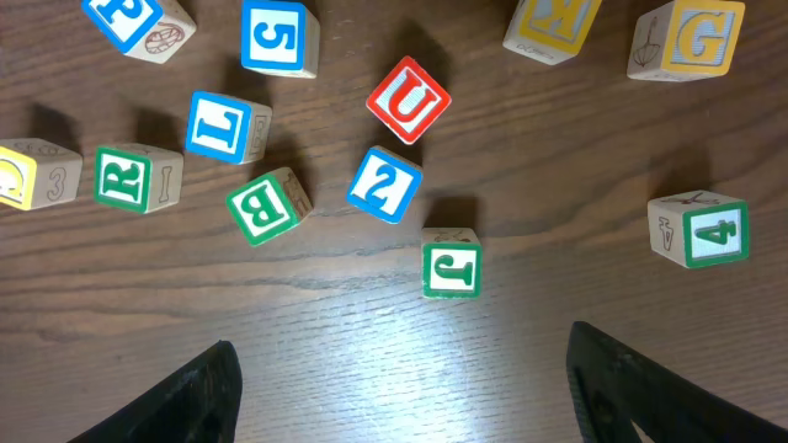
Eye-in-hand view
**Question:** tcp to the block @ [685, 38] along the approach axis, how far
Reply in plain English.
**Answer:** In the pointing direction, the distance still to close between the jaws and the block @ [685, 38] is 12.2 centimetres.

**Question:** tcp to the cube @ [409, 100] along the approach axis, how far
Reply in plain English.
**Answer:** In the pointing direction, the distance still to close between the jaws and the cube @ [409, 100] is 12.3 centimetres.

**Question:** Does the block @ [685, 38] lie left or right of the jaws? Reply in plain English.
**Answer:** Horizontally, the block @ [685, 38] is offset from the gripper to the right.

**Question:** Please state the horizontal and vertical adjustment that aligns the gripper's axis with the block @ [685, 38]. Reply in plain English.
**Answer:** The sideways and vertical offset from the gripper's axis to the block @ [685, 38] is 13.0 centimetres to the right and 7.1 centimetres up.

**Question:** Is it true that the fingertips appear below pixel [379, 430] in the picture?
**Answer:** No.

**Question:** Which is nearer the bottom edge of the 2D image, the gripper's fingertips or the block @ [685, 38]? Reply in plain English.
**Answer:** The gripper's fingertips are nearer the bottom of the 2D image than the block @ [685, 38].

